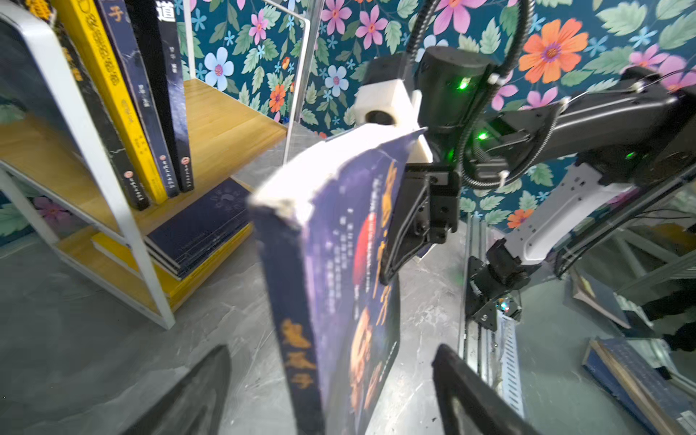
<question>to avoid bumping into the yellow book seen at (78, 15), should the gripper go left or right?</question>
<answer>right</answer>
<question>Moving the navy book seen at (346, 319) toward the black book seen at (153, 20): is that a move to the left or to the right in this view?</question>
<answer>left</answer>
<question>Tell me whether the black book seen at (153, 20) needs to go down or up in the image to reach the navy book seen at (346, 319).</question>
<answer>down</answer>
<question>To land on the yellow book seen at (78, 15), should the navy book seen at (346, 319) move up or down on screen?</question>
<answer>up</answer>
